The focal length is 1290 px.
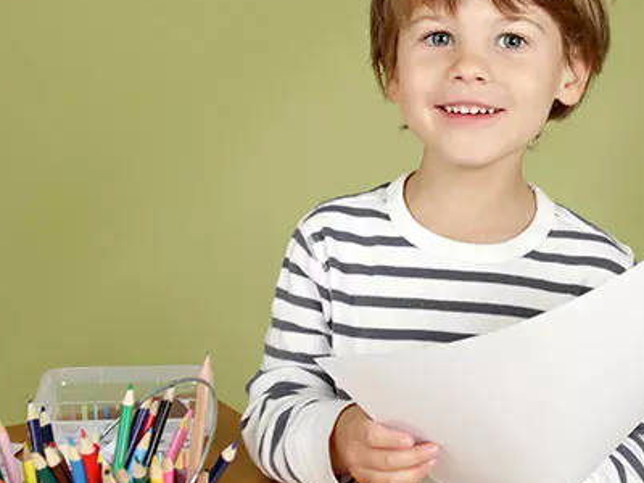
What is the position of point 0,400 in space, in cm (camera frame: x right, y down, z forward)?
(-58, 29, 230)

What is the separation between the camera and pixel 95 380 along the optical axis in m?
1.28

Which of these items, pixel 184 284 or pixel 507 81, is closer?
pixel 507 81

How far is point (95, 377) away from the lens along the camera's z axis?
4.22 ft

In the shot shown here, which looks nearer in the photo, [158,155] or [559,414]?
[559,414]

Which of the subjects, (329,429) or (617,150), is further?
(617,150)

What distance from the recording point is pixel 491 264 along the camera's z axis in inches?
44.5

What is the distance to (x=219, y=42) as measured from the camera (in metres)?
2.31

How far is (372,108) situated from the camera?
2.32 metres

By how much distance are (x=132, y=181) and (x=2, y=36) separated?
34 centimetres

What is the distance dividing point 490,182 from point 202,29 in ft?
4.15

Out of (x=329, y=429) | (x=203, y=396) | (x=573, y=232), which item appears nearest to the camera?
(x=203, y=396)

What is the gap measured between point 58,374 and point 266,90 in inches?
44.5

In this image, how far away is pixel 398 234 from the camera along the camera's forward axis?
115cm

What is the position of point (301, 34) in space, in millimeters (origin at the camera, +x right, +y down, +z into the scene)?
(-36, -371, 2314)

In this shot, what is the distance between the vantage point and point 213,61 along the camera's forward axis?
2.31 metres

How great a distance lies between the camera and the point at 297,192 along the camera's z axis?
232cm

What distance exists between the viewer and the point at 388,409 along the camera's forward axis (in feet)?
2.83

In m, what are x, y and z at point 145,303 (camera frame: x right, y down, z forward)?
(-0.32, 0.11, 2.33)

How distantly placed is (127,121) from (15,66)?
0.22 metres

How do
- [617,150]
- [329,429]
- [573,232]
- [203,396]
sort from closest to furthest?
[203,396], [329,429], [573,232], [617,150]

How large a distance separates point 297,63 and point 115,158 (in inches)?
14.5

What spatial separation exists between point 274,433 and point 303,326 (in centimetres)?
16
